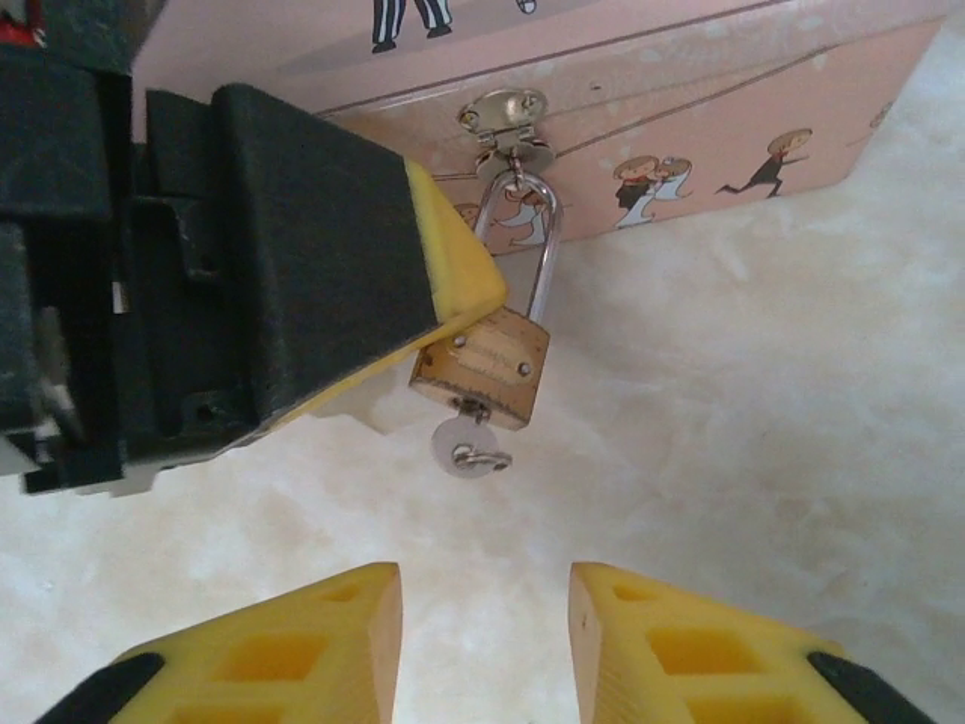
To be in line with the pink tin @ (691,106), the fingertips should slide 5.4 centimeters right.
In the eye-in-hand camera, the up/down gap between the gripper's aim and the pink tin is 6.7 centimeters up.
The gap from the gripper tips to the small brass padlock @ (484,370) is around 5.4 centimeters.
